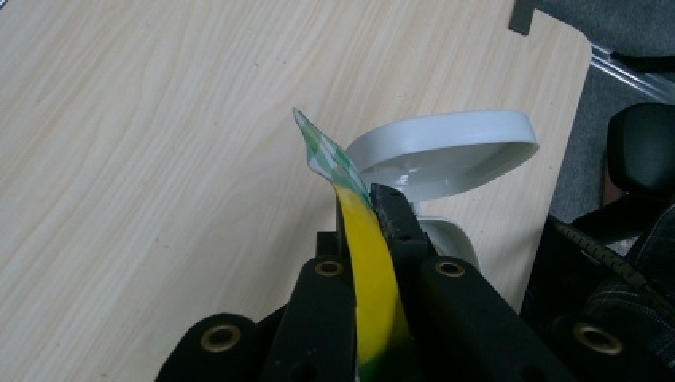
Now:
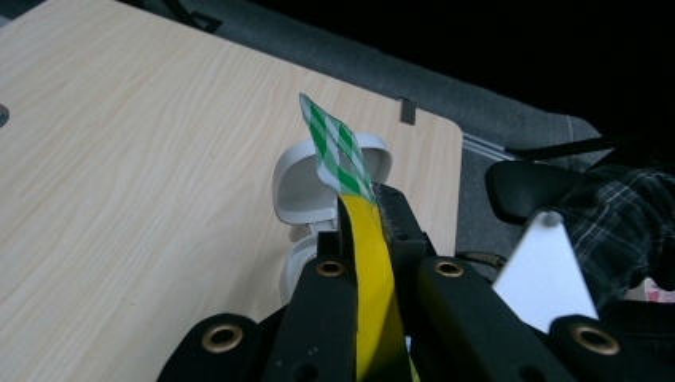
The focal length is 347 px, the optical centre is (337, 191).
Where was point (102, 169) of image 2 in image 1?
[125, 73]
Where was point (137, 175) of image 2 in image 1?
[167, 85]
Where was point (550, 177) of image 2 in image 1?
out of view
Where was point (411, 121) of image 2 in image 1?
[524, 29]
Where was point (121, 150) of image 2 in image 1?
[147, 48]
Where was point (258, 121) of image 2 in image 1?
[318, 16]
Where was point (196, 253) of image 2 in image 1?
[236, 193]
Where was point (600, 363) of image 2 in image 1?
on the gripper
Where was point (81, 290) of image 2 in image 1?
[111, 224]
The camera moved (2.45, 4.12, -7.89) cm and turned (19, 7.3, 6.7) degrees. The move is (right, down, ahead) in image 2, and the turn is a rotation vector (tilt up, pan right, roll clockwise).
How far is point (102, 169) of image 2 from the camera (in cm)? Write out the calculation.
Same point in image 1: (125, 73)
Lens distortion: small
Corrected for the turn = (125, 73) rotated by (-19, -7.3, -6.7) degrees = (64, 216)
Parallax in y = 216 − 169 = 47 px
Pixels from centre = 216 − 191 = 25 px
Depth = (focal length × move down − pixels from centre × move ahead) / parallax = (347 × 4.12 − 25 × (-7.89)) / 47 = (1429.64 − (-197.25)) / 47 = 1626.89 / 47 = 34.6 cm
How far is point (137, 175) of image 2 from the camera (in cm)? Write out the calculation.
Same point in image 1: (167, 85)
Lens distortion: small
Corrected for the turn = (167, 85) rotated by (-19, -7.3, -6.7) degrees = (110, 223)
Parallax in y = 223 − 175 = 48 px
Pixels from centre = 223 − 191 = 32 px
Depth = (focal length × move down − pixels from centre × move ahead) / parallax = (347 × 4.12 − 32 × (-7.89)) / 48 = (1429.64 − (-252.48)) / 48 = 1682.12 / 48 = 35.0 cm
